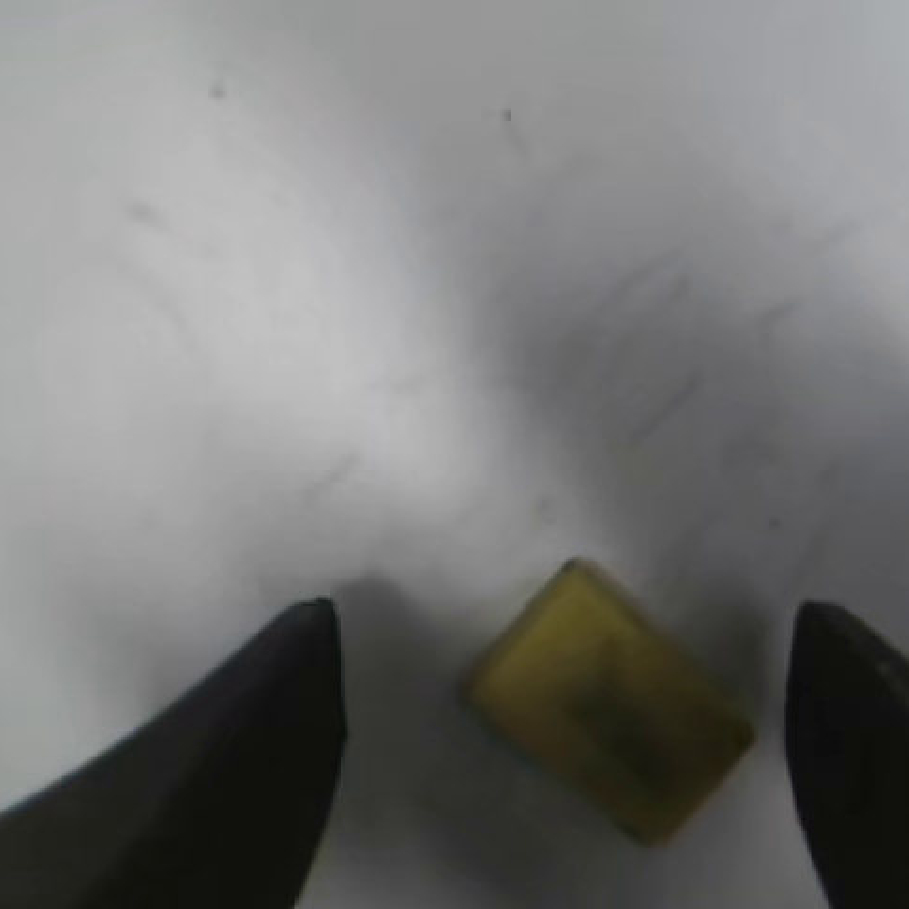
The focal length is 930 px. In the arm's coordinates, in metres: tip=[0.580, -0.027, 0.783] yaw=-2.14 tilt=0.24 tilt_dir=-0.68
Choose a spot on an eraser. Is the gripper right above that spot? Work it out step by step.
Eraser: at (608, 701)
Going straight down, the gripper lands at: (563, 695)
Offset right in the image ~ 0.006 m
Offset up in the image ~ -0.001 m
Image right, in the arm's axes = (cos(yaw), sin(yaw)) = (cos(-2.14), sin(-2.14)) = (-0.539, -0.842)
Image up, in the arm's axes = (-sin(yaw), cos(yaw)) = (0.842, -0.539)
Move = offset right * image right + offset up * image up = 0.006 * (-0.539, -0.842) + (-0.001) * (0.842, -0.539) = (-0.004, -0.005) m
New position = tip + move = (0.580, -0.027) + (-0.004, -0.005) = (0.576, -0.032) m
Length of the move = sqrt((-0.004)**2 + (-0.005)**2) = 0.006 m
Lined up (within 0.02 m)? 0.006 < 0.02, so yes
